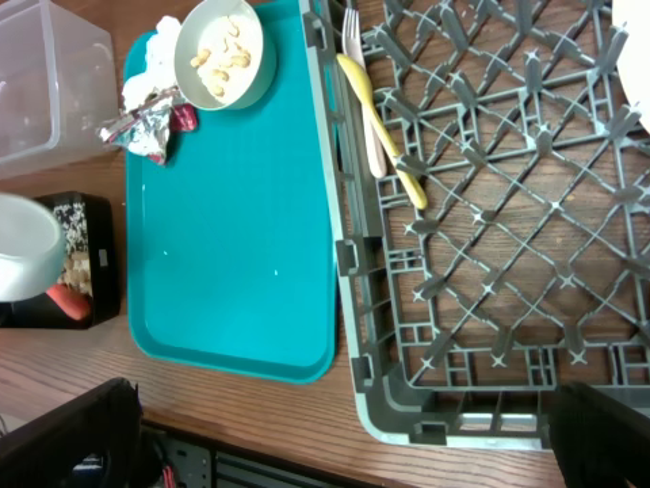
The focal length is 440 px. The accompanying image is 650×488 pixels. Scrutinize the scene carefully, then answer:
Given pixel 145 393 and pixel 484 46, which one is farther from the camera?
pixel 145 393

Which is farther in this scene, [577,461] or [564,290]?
[564,290]

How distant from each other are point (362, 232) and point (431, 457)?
23.5 centimetres

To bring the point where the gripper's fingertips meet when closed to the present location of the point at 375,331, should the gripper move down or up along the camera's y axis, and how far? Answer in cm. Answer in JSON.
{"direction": "down", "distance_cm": 4.2}

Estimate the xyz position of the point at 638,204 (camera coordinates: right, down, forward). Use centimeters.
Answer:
(24.7, -3.2, 33.2)

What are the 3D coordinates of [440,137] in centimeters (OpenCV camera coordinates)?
(10.6, -9.7, 39.5)

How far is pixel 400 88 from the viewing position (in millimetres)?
406

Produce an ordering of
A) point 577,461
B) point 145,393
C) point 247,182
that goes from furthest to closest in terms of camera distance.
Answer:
point 145,393 → point 247,182 → point 577,461

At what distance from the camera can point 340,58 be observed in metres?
0.38

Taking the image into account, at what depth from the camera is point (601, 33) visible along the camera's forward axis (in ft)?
1.11

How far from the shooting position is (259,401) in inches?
20.44

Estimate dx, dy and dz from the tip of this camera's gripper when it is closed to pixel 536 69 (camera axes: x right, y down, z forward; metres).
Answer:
(0.158, -0.167, 0.231)

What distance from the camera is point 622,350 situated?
0.34 metres

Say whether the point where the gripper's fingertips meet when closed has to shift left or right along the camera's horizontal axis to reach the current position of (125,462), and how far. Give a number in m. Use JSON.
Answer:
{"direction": "left", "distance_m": 0.045}

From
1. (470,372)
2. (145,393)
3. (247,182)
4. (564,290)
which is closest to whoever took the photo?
(564,290)

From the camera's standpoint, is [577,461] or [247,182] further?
[247,182]

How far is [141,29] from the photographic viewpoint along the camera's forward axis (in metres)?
0.58

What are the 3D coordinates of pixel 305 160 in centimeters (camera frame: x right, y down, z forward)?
(-2.0, -9.0, 47.6)

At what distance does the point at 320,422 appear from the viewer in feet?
1.58

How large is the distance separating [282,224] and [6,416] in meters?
0.64

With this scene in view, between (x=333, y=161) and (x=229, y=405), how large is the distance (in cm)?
34.4

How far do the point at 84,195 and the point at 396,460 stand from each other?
50.8 centimetres

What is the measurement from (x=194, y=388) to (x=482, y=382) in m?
0.36

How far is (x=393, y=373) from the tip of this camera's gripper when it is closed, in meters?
0.33

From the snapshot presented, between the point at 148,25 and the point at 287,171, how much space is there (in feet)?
0.95

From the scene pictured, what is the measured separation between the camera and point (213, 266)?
0.54 metres

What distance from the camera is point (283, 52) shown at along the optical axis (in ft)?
1.59
